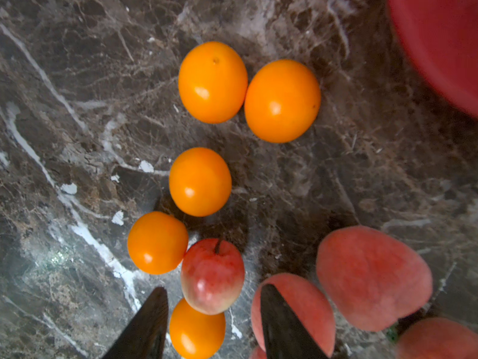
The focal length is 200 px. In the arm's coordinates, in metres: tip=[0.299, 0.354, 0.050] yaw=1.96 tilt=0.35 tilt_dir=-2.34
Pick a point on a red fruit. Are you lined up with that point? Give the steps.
Red fruit: at (213, 269)
Where the gripper would land: (216, 290)
Gap right in the picture ≈ -0.002 m
Gap up in the picture ≈ 0.008 m
Picture right, in the arm's axes = (cos(yaw), sin(yaw)) = (cos(1.96), sin(1.96)) = (-0.379, 0.925)
Picture up, in the arm's axes = (-sin(yaw), cos(yaw)) = (-0.925, -0.379)
Move = gap right * picture right + gap up * picture up = -0.002 * (-0.379, 0.925) + 0.008 * (-0.925, -0.379) = (-0.007, -0.005) m
Goal = tip + move = (0.299, 0.354) + (-0.007, -0.005) = (0.292, 0.349) m
Distance to move = sqrt((-0.007)^2 + (-0.005)^2) = 0.009 m
Lined up (within 0.02 m)? 0.009 < 0.02, so yes
